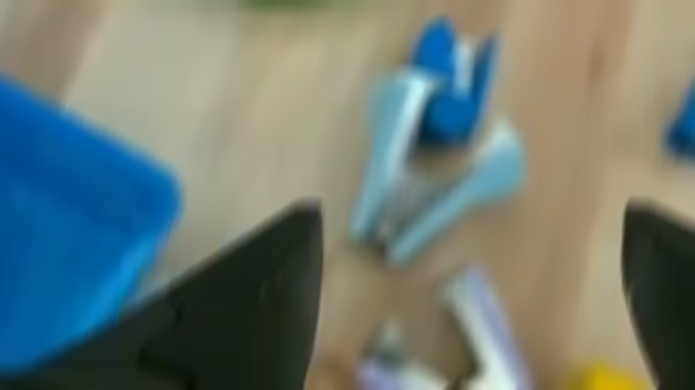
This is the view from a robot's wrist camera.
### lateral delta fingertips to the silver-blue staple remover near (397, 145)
left: 1.5 cm

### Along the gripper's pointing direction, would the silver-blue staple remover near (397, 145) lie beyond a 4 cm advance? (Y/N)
Y

